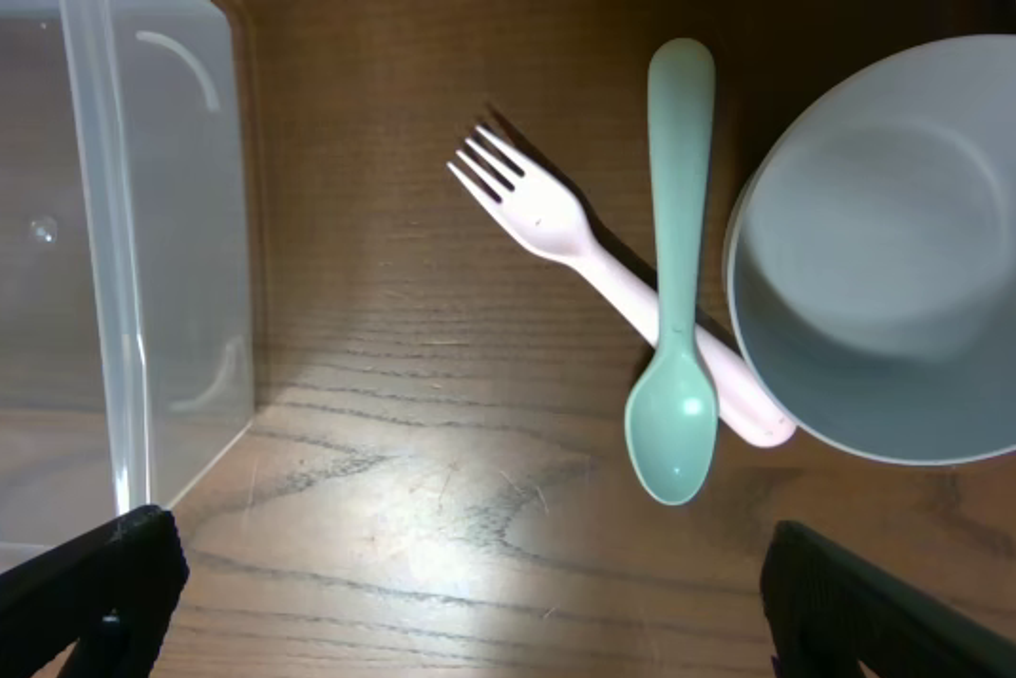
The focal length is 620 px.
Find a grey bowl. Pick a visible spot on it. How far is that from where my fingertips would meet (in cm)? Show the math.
Where the fingertips would meet: at (462, 565), depth ≈ 9.5 cm
Grey bowl: at (899, 266), depth ≈ 21.6 cm
Ahead = object depth - fingertip depth = 21.6 - 9.5 = 12.1 cm
Right of the fingertips ≈ 15.4 cm
Down from the fingertips ≈ -6.1 cm
Total distance = √(ahead² + right² + down²) = √(12.1² + 15.4² + (-6.1)²) = 20.5 cm
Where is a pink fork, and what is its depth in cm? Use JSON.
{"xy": [525, 202], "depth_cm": 22.3}
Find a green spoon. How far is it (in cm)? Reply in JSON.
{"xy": [677, 287], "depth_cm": 22.1}
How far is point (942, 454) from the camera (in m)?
0.187
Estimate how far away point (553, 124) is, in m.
0.219
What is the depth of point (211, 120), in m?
0.232
